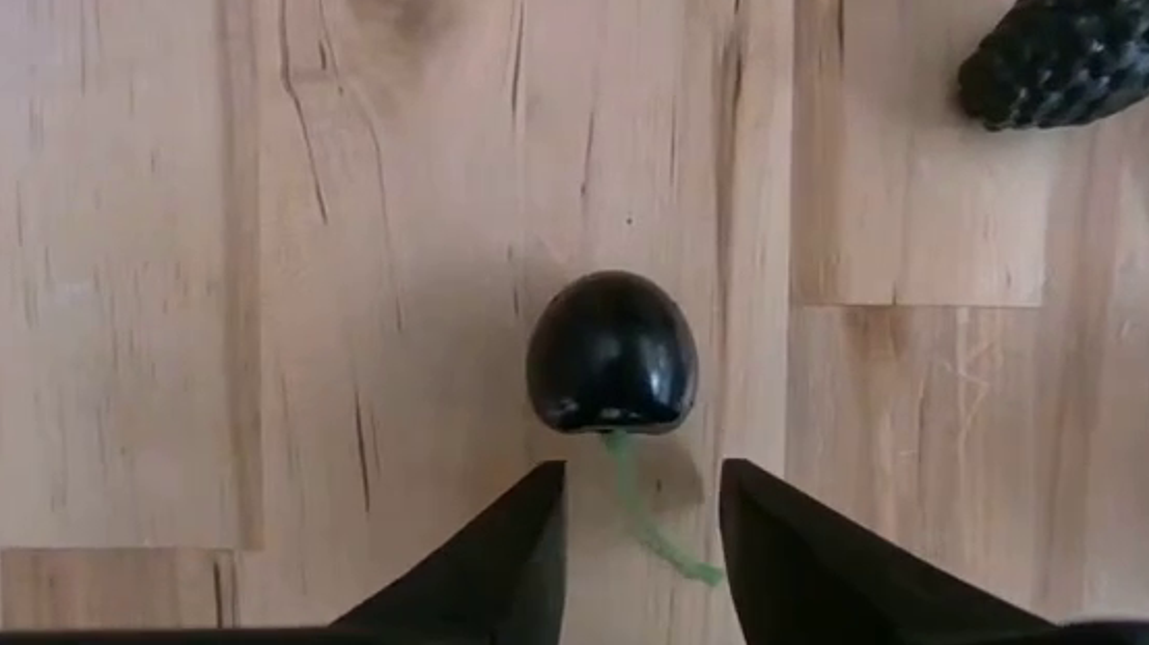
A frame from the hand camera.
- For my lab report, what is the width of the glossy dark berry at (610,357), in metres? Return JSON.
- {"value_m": 0.024}
